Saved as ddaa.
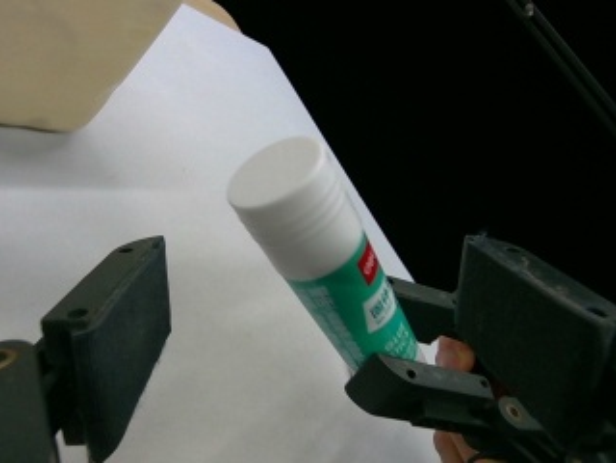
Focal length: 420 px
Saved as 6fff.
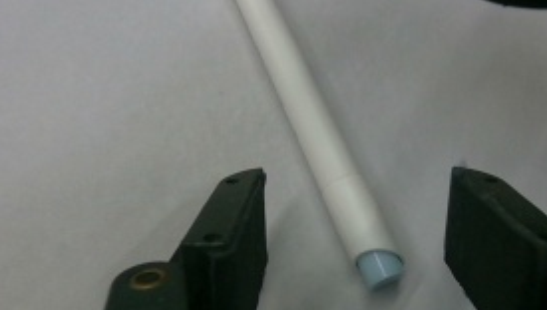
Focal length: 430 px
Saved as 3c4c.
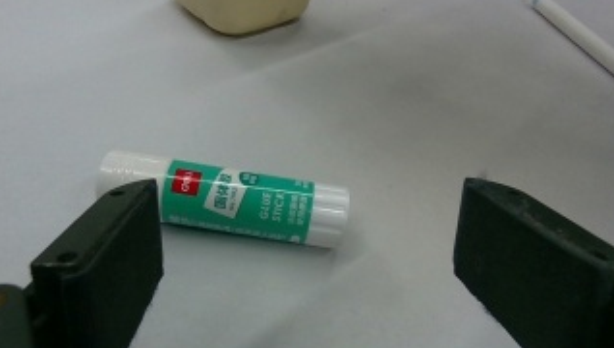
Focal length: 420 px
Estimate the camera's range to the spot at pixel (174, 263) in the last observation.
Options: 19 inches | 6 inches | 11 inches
6 inches
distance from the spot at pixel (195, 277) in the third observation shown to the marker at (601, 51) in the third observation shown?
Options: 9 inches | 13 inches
13 inches
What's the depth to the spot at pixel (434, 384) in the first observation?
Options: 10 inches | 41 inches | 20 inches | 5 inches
5 inches
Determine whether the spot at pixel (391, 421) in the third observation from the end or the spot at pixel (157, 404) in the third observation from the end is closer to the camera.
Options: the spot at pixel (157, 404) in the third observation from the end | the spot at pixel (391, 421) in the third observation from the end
the spot at pixel (157, 404) in the third observation from the end
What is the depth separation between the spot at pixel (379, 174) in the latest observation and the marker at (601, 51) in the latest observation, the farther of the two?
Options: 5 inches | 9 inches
5 inches
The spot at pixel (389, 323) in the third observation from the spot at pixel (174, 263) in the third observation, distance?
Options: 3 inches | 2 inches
3 inches
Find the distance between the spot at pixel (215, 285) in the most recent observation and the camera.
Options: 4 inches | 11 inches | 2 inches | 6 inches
6 inches
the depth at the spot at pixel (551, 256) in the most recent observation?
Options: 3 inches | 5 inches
3 inches
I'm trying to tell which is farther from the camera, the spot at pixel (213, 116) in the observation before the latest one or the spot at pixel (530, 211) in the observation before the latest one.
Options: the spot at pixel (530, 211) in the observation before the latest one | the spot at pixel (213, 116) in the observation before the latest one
the spot at pixel (213, 116) in the observation before the latest one
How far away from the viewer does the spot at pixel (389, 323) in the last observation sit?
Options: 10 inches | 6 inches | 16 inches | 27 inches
6 inches
